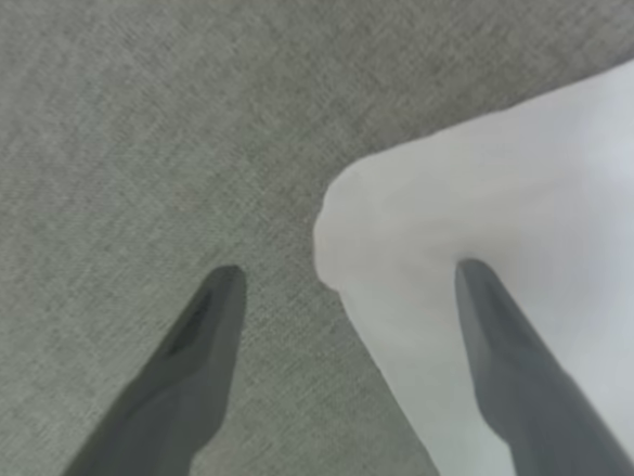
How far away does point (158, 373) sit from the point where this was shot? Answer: 83 mm.
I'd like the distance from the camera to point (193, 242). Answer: 136 mm.
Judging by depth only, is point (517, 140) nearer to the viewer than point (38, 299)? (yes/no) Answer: Yes.
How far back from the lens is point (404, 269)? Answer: 125 mm.
